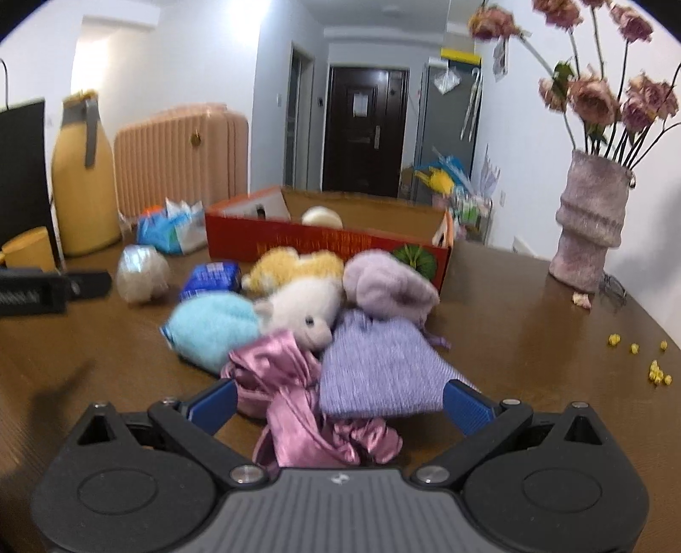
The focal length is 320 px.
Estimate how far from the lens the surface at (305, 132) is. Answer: approx. 364.3 cm
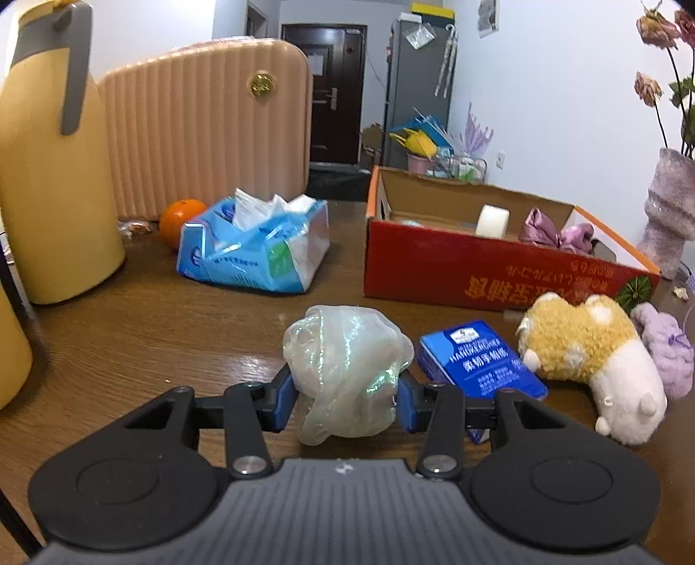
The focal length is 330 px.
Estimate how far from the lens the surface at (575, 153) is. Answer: approx. 92.9 cm
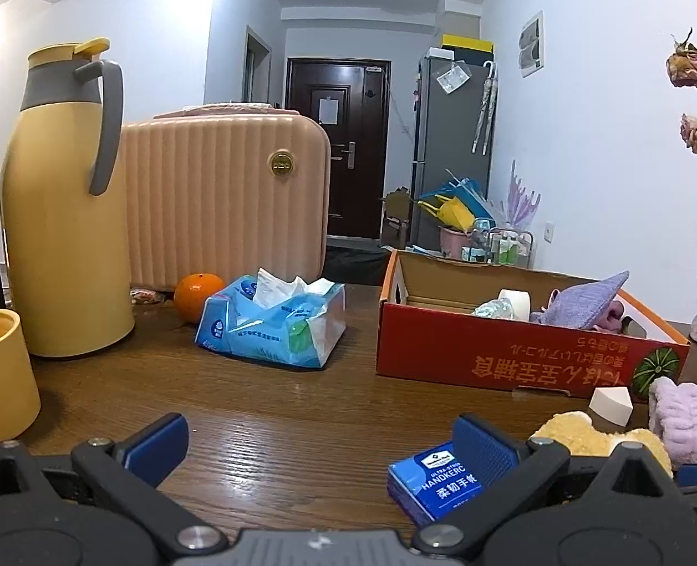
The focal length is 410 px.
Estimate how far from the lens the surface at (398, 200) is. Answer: approx. 402.6 cm
